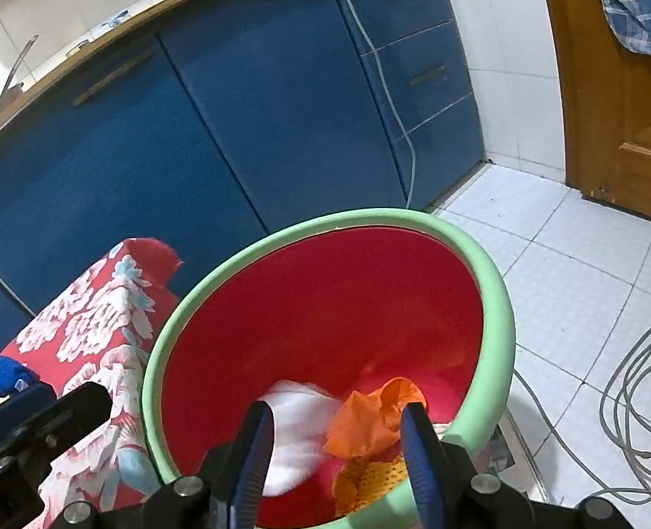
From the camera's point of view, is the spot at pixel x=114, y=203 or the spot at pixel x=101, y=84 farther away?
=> The spot at pixel x=114, y=203 is the farther one.
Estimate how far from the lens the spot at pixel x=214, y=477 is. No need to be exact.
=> 76 millimetres.
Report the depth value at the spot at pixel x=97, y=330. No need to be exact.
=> It's 307 millimetres away.
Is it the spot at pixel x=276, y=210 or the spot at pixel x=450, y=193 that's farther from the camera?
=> The spot at pixel x=450, y=193 is the farther one.
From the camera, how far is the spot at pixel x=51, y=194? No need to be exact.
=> The camera is 523 millimetres from the spot at pixel x=51, y=194.
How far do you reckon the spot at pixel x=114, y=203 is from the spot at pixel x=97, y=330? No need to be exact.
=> Estimated: 372 millimetres.
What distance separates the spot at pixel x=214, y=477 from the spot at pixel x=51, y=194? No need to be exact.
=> That's roughly 644 millimetres.
